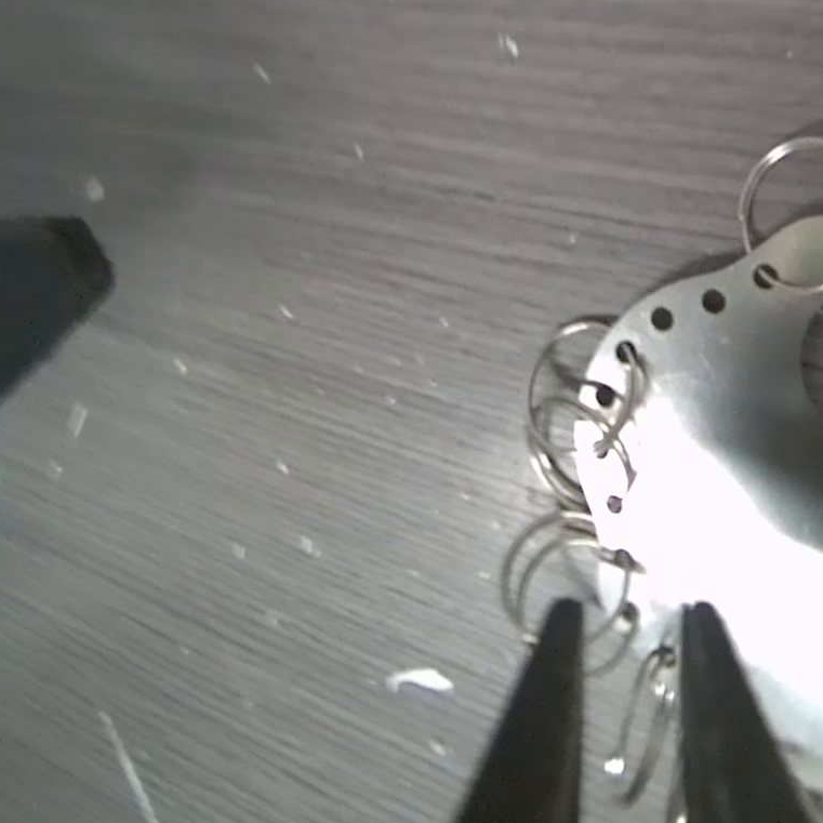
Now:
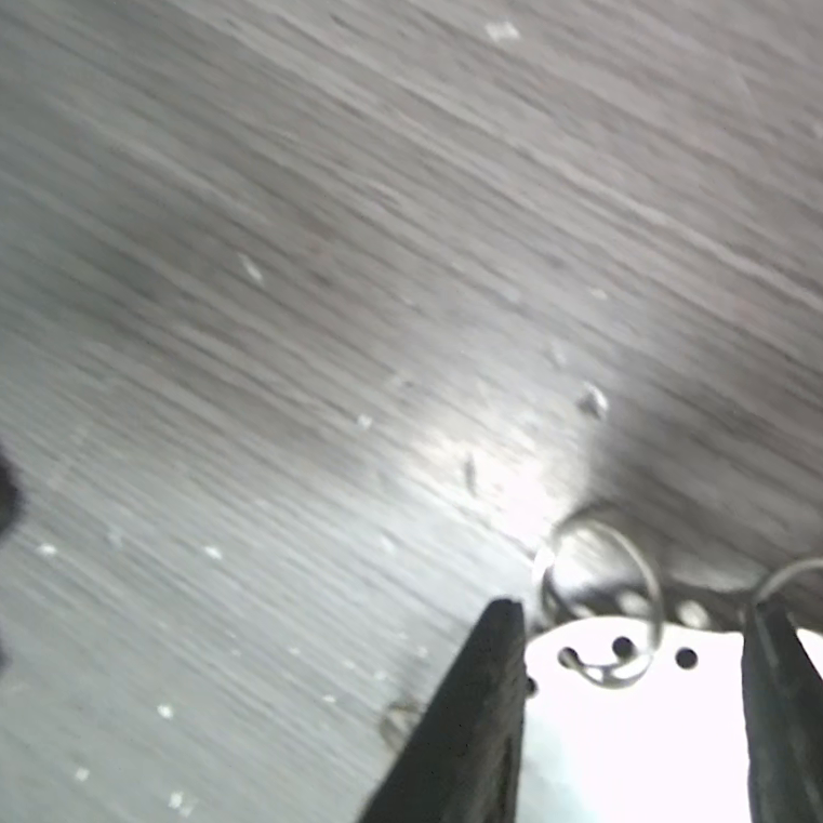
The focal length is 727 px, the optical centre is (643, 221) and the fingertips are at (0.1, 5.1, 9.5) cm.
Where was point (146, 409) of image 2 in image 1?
[224, 218]
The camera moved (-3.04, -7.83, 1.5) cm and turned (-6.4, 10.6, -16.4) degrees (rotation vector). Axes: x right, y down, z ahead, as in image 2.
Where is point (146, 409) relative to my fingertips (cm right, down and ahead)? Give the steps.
In image 1: (224, 218)
Lens distortion: small
With the camera's turn undone = (224, 218) rotated by (6.4, -10.6, 16.4) degrees = (47, -27)
Parallax in y = -27 - 409 = -436 px
Pixels from centre = -27 - 221 = -248 px
Depth = (focal length * move down - pixels from centre * move ahead) / parallax = (727 * (-7.83) - (-248) * 1.5) / (-436) = (-5692.41 - (-372)) / (-436) = -5320.41 / (-436) = 12.2 cm
Right of the camera: about -8.3 cm
Down from the camera: about 2.9 cm
Offset = (right, down, depth) - fingertips = (-8.3, 2.9, 12.2) - (0.1, 5.1, 9.5) = (-8.4, -2.2, 2.7) cm
Between the fingers? no
